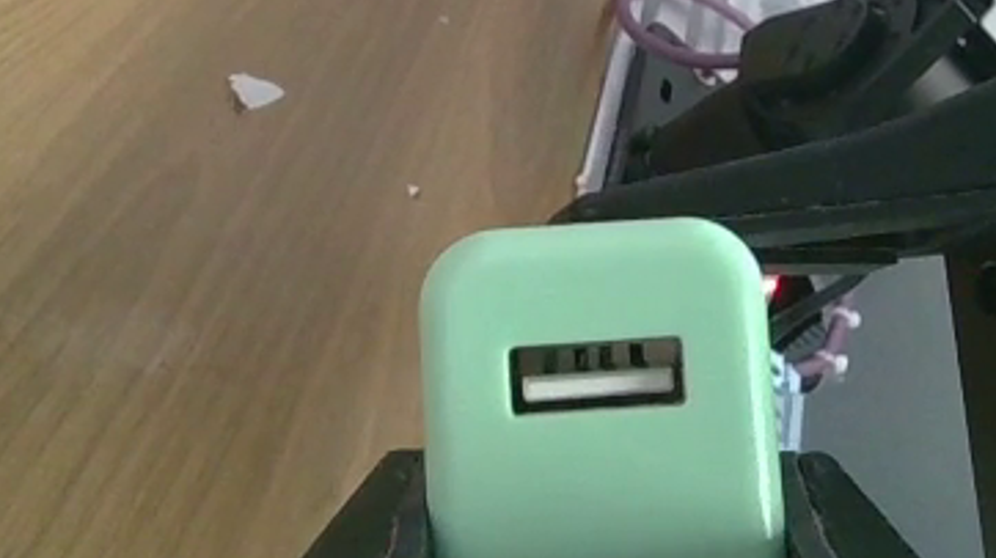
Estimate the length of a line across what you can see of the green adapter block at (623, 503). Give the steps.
Actual span ≈ 2.5 cm
Endpoints: (431, 512), (780, 497)
Span in pixels = √((780 − 431)² + (512 − 497)²) = 349 px
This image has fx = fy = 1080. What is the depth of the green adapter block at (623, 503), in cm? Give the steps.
Distance from the camera = focal length × actual span ÷ span in pixels = 1080 × 2.5 ÷ 349 = 7.7 cm
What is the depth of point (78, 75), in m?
0.284
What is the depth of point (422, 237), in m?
0.347
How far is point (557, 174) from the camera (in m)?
0.414
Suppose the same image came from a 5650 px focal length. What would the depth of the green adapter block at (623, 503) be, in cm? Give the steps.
Distance from the camera = focal length × actual span ÷ span in pixels = 5650 × 2.5 ÷ 349 = 40.5 cm
